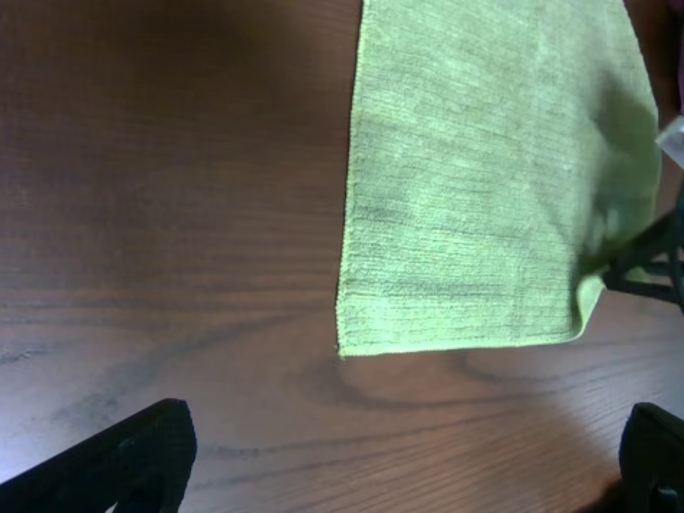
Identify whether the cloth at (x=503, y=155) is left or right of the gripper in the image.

Right

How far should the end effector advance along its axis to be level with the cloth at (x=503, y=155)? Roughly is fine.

28cm

